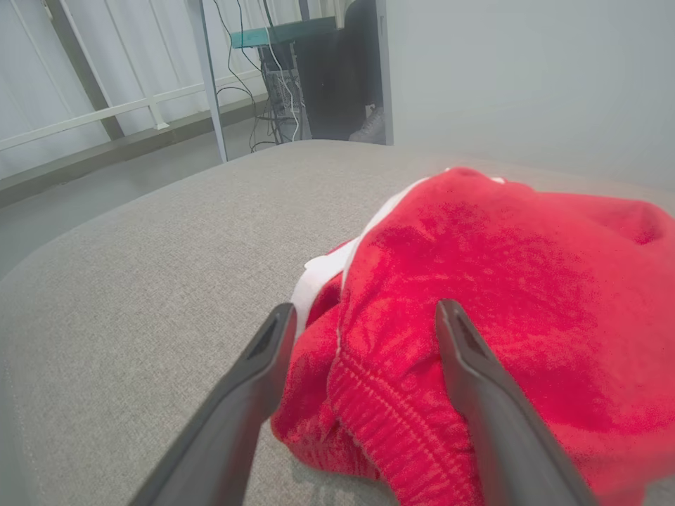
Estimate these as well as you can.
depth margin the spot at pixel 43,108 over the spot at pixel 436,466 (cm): 154
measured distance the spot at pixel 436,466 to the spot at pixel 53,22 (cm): 216
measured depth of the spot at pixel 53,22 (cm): 154
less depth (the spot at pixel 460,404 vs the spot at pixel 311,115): spot at pixel 460,404
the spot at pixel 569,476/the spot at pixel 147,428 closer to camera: spot at pixel 569,476
